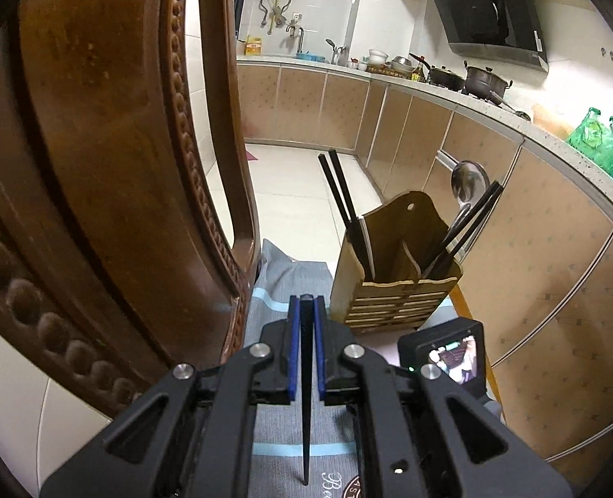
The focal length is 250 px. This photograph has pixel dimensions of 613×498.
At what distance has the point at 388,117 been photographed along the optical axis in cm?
141.6

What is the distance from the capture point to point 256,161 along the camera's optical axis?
5.767ft

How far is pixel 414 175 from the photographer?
1152 mm

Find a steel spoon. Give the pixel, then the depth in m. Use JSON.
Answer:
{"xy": [469, 184], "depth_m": 0.261}

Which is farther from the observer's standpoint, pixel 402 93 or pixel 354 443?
pixel 402 93

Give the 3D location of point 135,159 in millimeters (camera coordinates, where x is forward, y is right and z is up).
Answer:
(92, -81, 42)

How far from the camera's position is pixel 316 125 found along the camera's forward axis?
1953 millimetres

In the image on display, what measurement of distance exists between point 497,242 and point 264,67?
1963 millimetres

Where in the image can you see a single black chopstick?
(305, 391)

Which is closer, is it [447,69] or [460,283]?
[460,283]

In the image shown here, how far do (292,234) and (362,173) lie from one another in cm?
100.8

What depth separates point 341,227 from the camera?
1.283m

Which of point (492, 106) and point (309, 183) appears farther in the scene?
point (309, 183)

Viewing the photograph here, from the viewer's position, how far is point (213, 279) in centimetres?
19.4

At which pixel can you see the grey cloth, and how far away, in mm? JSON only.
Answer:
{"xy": [280, 281], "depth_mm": 396}

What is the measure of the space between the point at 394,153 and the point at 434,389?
5.011ft

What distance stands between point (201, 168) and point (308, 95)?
6.583 feet

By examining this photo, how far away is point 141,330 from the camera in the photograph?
3.71 inches

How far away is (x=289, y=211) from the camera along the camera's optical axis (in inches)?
51.92

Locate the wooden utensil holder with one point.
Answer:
(390, 281)

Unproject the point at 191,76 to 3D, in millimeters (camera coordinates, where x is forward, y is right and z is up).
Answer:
(872, -546, 807)
